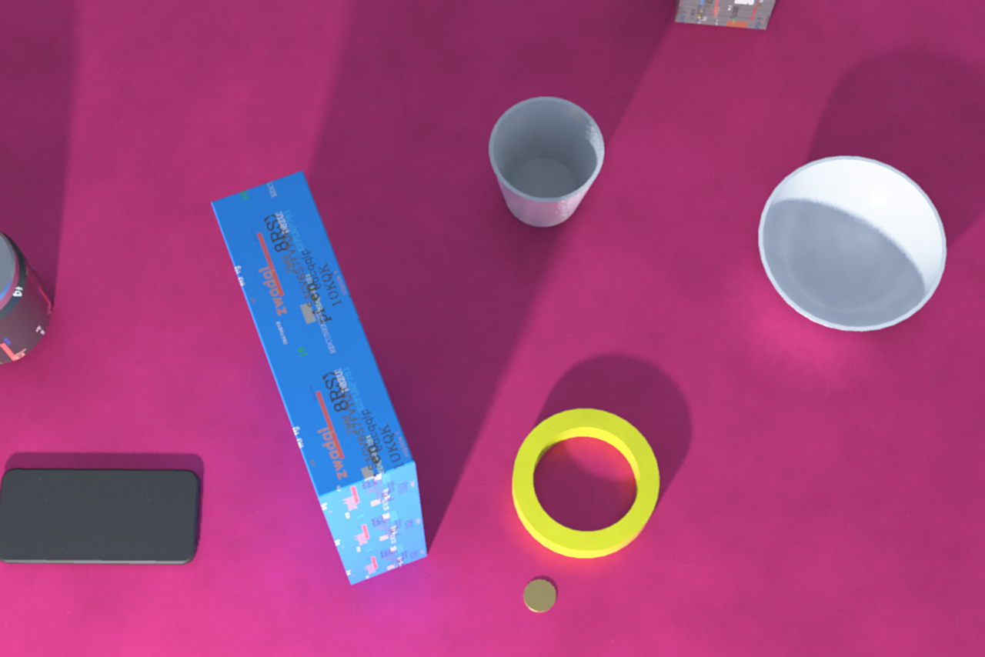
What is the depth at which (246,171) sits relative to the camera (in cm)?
131.7

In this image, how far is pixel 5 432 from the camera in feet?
4.100

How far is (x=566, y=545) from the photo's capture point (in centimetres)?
120.4

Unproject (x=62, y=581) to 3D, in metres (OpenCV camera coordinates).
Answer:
(-0.304, 0.179, 1.216)

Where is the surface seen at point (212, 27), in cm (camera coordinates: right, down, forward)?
(-22.1, -23.8, 135.6)

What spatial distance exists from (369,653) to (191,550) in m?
0.146

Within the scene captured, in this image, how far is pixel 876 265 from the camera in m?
1.295

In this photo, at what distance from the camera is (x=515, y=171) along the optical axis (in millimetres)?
1316

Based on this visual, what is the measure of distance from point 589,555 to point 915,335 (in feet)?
0.977

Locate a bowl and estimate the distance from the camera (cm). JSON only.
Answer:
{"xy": [852, 243], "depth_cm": 130.0}

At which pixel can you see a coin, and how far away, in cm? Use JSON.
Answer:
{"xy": [539, 595], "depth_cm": 121.5}

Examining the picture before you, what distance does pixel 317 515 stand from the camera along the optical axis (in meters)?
1.233

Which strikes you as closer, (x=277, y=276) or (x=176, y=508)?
(x=277, y=276)

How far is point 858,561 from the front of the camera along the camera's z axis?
1.227 metres

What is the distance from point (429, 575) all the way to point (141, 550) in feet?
0.668

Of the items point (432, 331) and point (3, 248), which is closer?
point (3, 248)

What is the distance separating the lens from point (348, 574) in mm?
1181

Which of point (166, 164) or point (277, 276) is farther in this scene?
point (166, 164)

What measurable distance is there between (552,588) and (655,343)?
20.0cm
